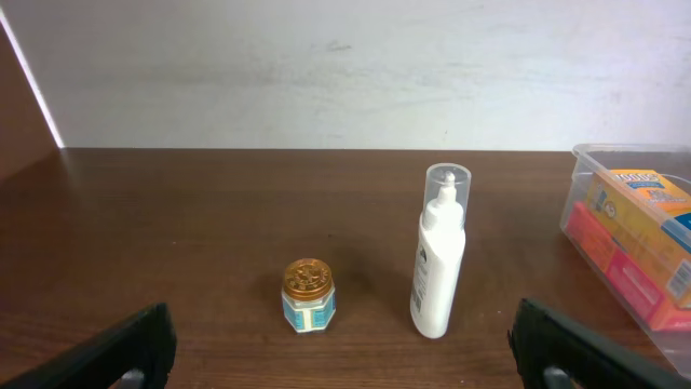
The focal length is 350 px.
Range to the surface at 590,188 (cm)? 35.9
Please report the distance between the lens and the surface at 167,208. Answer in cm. 46.7
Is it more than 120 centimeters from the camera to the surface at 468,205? No.
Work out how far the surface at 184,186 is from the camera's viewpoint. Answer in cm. 52.1
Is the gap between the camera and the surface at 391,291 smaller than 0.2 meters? No.
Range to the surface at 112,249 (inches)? 15.5
